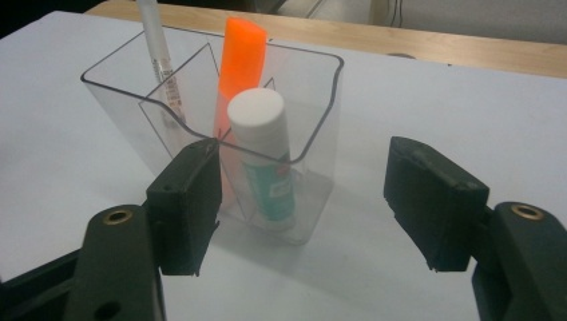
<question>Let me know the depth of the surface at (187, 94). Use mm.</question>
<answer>170 mm</answer>
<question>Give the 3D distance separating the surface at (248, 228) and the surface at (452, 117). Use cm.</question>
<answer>19.8 cm</answer>
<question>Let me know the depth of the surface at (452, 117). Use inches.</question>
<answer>9.9 in</answer>
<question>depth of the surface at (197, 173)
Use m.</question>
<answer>0.080 m</answer>
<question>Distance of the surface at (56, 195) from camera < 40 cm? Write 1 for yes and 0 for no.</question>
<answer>1</answer>
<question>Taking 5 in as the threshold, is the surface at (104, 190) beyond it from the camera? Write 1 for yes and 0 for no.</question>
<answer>1</answer>
